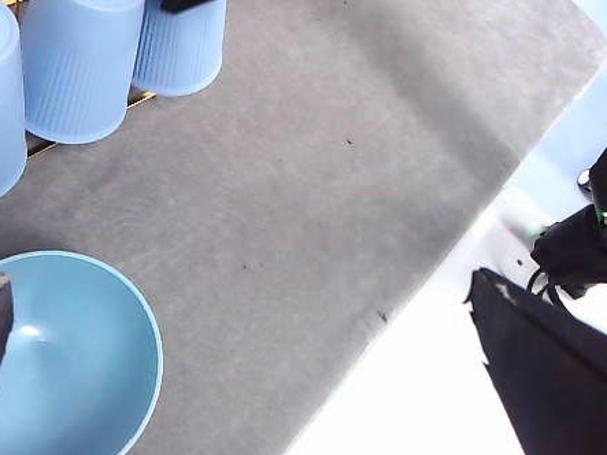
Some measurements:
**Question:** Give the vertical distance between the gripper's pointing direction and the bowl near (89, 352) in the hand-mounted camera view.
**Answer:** Move 6.9in down.

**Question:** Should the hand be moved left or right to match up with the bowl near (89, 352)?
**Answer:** I'm going with left.

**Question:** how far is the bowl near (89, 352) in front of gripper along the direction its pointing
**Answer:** Looks like 7.8in.

